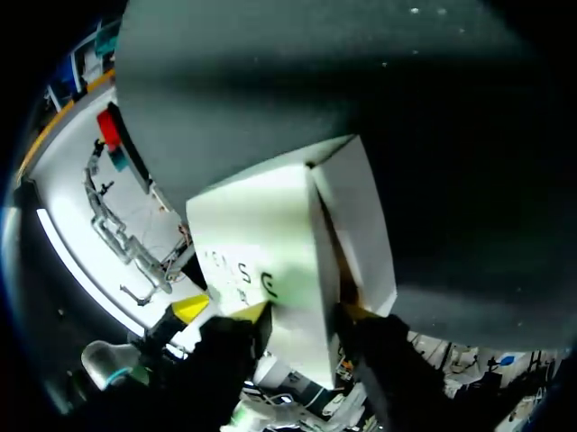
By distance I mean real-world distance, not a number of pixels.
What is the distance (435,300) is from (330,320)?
10.2cm

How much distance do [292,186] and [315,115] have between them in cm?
4.4

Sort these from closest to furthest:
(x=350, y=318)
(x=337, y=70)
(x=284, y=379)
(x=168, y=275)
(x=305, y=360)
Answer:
1. (x=337, y=70)
2. (x=350, y=318)
3. (x=305, y=360)
4. (x=168, y=275)
5. (x=284, y=379)

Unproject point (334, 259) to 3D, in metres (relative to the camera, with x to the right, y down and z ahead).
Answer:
(0.016, 0.014, 0.088)

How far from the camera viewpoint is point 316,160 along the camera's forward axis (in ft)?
0.224

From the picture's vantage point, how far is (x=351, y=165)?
3.01 inches

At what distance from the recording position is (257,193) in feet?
0.293

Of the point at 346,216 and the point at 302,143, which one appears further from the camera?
the point at 302,143

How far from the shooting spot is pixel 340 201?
0.074 meters

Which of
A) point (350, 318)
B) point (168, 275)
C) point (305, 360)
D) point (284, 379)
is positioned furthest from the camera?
point (284, 379)

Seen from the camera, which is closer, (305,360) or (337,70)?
(337,70)

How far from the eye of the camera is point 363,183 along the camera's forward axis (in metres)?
0.085

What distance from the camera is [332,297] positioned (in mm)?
96

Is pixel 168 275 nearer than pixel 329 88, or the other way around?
pixel 329 88

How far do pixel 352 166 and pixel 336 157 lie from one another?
0.040 ft

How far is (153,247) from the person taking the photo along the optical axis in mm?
2305

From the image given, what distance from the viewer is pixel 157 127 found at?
0.680 feet

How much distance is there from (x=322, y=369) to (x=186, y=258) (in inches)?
75.49

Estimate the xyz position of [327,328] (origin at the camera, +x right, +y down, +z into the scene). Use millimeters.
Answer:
(15, 55, 96)

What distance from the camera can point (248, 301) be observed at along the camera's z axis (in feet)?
0.476

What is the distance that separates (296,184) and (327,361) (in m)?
0.117

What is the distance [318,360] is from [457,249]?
0.394ft

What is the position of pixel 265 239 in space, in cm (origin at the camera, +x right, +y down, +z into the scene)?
(-1.9, 0.5, 9.8)
